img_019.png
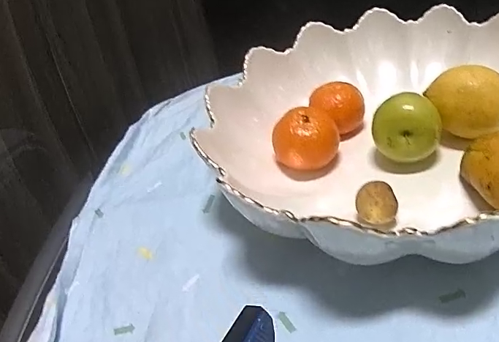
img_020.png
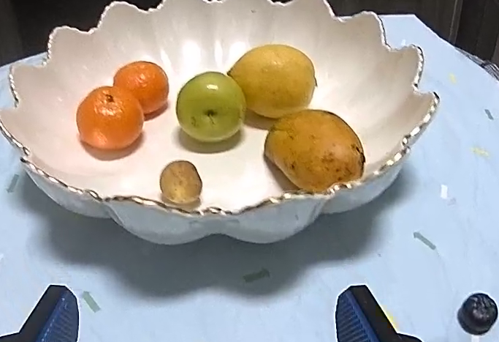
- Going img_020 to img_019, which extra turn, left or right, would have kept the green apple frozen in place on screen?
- Right.
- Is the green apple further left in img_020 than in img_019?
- Yes.
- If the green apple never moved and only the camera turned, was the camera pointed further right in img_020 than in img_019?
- Yes.
